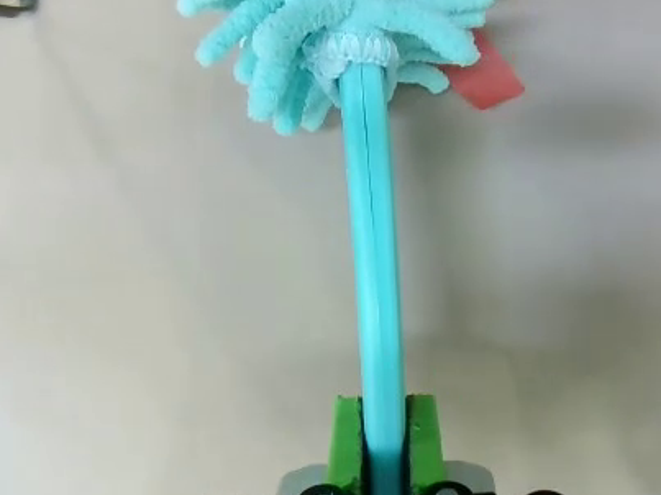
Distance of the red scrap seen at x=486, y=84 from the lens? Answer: ~7.3 inches.
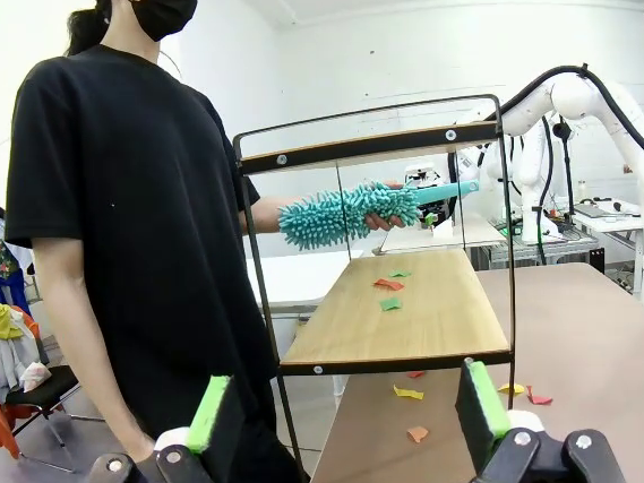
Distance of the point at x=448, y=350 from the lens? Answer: ~12.5 inches.
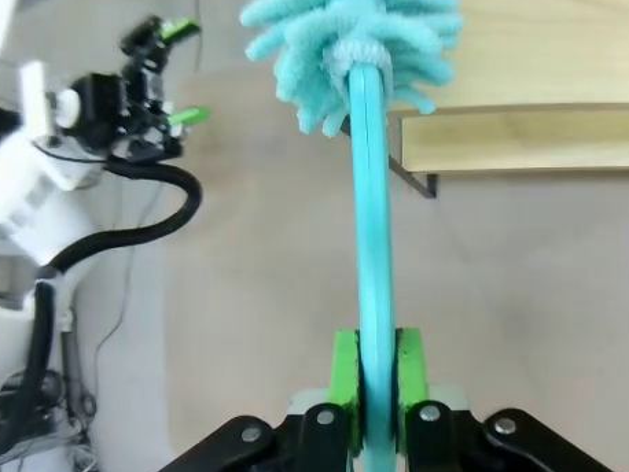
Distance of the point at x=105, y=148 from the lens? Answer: ~20.1 inches.
